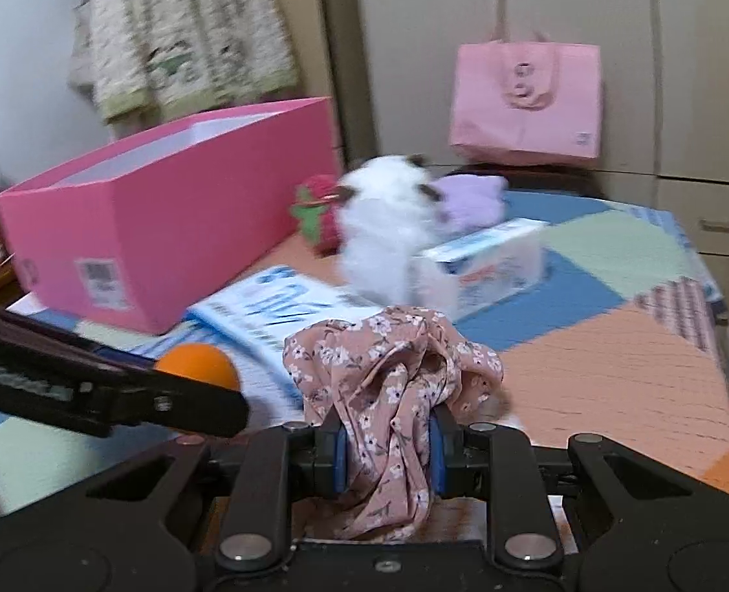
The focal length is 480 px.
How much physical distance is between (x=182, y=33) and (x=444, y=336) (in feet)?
3.839

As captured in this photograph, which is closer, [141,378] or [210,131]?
[141,378]

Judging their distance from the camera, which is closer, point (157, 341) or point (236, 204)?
point (157, 341)

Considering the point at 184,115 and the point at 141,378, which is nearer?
the point at 141,378

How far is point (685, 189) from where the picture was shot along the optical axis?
3.117 feet

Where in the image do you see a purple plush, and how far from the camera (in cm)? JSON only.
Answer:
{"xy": [469, 200], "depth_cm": 36.1}

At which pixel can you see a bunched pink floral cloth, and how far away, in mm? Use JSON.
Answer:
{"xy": [389, 369], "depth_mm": 127}

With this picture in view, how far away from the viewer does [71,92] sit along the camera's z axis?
1348 mm

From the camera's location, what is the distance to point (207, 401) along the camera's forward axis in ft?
0.487

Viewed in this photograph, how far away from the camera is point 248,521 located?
0.063m

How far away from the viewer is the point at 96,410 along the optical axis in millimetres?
110

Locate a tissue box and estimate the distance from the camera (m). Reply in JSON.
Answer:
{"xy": [485, 259], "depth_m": 0.264}

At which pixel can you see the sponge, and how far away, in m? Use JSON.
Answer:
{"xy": [198, 362], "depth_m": 0.181}

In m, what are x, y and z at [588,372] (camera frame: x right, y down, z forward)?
(0.110, 0.038, 0.217)

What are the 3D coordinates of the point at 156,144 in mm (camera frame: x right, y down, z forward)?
(-247, -178, 514)

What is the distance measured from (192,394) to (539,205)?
38.4 cm

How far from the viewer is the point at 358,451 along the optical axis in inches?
4.71

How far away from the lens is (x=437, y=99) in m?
1.105

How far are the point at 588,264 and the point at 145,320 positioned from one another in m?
0.309

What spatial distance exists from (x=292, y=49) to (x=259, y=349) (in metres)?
1.303

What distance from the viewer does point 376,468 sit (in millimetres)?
118

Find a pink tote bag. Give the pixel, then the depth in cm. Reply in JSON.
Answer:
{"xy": [524, 110], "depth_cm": 91.7}
